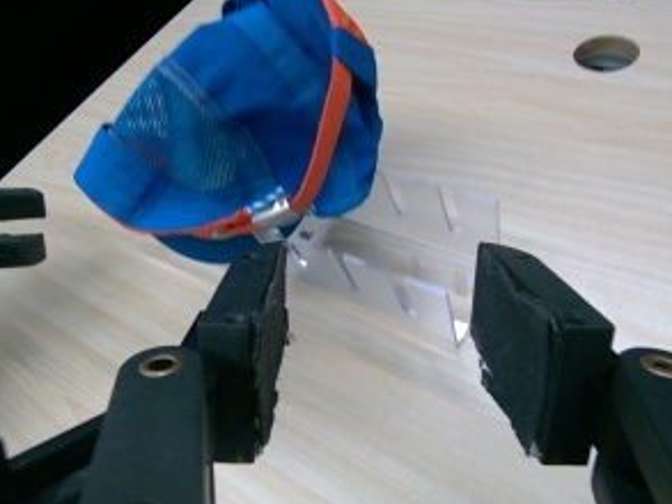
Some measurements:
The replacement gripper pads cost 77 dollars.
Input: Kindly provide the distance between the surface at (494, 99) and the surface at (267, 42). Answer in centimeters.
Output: 24.9 centimeters
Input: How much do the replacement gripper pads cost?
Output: 77 dollars
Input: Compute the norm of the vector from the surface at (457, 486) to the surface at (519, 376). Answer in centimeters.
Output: 20.9 centimeters
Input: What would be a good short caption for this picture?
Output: Robot gripper over a wooden tabletop
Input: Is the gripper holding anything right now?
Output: No, its jaws are open and empty
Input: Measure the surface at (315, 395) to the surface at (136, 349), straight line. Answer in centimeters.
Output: 15.2 centimeters
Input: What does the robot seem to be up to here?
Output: It seems to be reaching toward a blue fabric item with orange trim and a clear plastic rack on a table.
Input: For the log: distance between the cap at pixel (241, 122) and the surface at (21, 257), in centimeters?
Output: 20.1 centimeters
